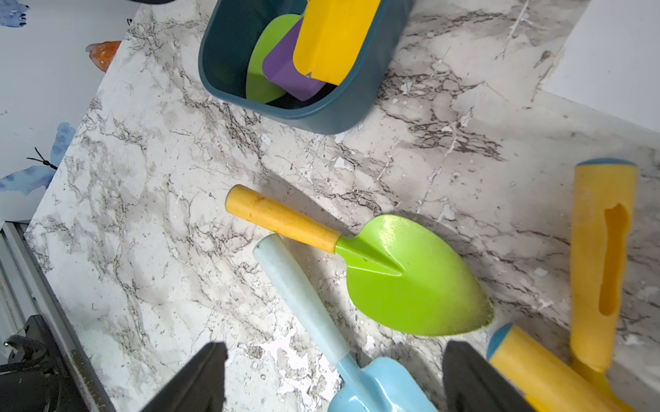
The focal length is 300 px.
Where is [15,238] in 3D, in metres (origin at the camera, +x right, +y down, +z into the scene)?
(-0.508, 0.048, 0.478)

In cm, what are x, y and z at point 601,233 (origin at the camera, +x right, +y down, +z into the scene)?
(14.1, 1.3, 15.7)

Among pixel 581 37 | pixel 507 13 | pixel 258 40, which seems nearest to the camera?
pixel 581 37

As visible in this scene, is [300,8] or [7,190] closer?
[300,8]

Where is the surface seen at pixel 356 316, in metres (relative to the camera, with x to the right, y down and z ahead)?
(0.020, 0.079, 0.232)

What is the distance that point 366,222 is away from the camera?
24.1 cm

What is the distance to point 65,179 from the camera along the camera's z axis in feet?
1.457

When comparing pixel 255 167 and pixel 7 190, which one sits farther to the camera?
pixel 7 190

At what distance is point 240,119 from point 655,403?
357 mm

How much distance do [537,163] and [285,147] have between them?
0.661 ft

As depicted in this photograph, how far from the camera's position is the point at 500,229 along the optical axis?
0.201m

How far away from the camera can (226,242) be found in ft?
0.971

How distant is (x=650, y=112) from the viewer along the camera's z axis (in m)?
0.166

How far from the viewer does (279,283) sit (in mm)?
230

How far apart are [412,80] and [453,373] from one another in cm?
21.4

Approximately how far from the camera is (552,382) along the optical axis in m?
0.157

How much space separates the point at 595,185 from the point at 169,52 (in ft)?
1.522

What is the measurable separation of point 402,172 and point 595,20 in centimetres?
14.6

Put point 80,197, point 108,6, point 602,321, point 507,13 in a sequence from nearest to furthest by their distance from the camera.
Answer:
point 602,321 < point 507,13 < point 80,197 < point 108,6

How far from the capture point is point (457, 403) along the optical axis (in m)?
0.081

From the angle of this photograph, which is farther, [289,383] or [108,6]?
[108,6]

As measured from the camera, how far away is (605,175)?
0.155 metres

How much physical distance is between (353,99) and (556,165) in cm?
13.9
